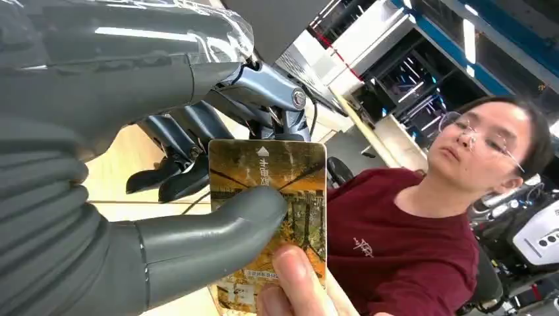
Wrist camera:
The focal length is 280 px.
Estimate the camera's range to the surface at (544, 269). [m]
about 1.35 metres
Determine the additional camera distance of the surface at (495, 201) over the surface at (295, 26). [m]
about 1.16 metres
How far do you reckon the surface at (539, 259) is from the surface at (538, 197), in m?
about 0.32 metres
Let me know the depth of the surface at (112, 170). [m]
about 0.40 metres
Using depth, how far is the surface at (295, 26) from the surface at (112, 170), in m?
about 0.32 metres
